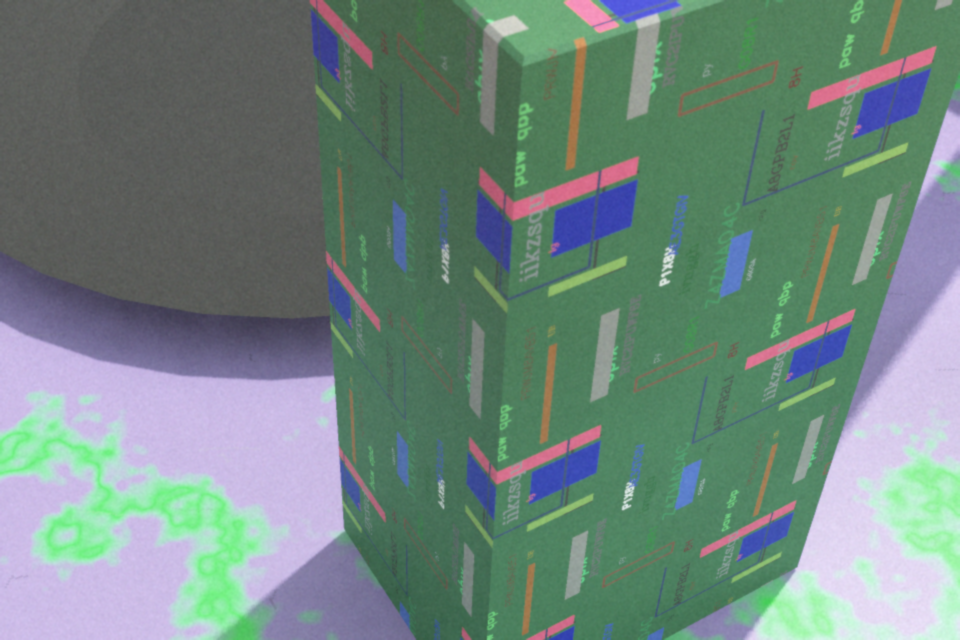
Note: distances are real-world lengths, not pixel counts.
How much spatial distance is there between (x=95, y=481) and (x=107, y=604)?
37 millimetres

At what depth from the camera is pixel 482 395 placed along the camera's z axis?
0.228m

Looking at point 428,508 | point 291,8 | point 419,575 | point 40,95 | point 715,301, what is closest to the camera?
point 715,301

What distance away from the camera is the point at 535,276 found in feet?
0.676

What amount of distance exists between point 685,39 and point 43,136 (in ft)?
0.949

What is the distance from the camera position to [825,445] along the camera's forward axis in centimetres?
29.7

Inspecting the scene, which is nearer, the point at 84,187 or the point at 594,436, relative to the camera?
the point at 594,436

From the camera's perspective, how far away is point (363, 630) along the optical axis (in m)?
0.317

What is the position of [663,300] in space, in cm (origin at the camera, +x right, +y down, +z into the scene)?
(3.0, -0.3, 22.8)

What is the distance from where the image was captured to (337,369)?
294 mm

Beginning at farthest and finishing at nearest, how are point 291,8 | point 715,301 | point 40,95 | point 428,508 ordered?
point 291,8
point 40,95
point 428,508
point 715,301

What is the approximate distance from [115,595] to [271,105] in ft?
0.612

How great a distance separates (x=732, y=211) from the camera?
22.3cm

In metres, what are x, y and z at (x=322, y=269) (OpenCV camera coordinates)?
(-0.043, -0.014, 0.383)

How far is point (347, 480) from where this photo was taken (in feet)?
1.043

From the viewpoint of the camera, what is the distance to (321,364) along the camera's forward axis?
37.6 cm

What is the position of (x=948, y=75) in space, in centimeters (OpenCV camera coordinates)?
(7.8, -4.1, 23.1)

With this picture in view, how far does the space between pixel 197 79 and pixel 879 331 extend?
0.762ft

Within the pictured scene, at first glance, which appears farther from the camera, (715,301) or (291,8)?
(291,8)

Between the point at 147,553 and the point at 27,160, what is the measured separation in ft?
0.478

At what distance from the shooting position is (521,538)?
25.3 centimetres

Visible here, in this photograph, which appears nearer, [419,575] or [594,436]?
[594,436]

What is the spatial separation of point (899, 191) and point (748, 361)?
0.133 ft
